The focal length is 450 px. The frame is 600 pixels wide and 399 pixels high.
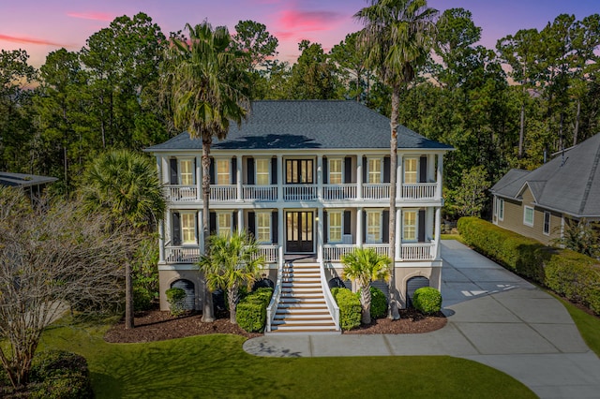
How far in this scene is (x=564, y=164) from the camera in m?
33.1

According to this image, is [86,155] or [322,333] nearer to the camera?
[322,333]

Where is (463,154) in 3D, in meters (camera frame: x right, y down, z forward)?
(15.76, -4.38, 43.59)

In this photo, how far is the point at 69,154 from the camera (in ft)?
138

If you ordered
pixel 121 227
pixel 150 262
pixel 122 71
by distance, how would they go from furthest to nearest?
pixel 122 71 > pixel 150 262 > pixel 121 227

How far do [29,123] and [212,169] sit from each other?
31.0 m

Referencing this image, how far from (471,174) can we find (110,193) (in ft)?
107

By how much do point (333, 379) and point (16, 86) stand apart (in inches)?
1934

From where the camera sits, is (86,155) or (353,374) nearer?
(353,374)

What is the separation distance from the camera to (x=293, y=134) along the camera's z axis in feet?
78.8

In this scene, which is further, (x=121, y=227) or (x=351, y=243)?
(x=351, y=243)

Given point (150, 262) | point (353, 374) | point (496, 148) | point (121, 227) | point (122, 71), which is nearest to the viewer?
point (353, 374)

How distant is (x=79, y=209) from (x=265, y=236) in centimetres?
959

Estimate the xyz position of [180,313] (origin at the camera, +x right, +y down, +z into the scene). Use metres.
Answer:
(-5.67, 5.40, 21.45)

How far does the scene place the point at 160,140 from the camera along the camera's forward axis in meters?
39.6

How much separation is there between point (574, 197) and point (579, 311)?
31.8 feet

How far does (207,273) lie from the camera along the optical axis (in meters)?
19.6

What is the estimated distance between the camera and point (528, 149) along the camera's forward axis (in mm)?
46031

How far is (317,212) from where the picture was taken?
79.4ft

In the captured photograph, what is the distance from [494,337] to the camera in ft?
61.8

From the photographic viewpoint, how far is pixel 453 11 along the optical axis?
47250 millimetres

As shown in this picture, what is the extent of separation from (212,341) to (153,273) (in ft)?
22.5

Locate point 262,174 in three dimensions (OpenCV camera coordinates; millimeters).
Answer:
(-1969, -1321, 24062)
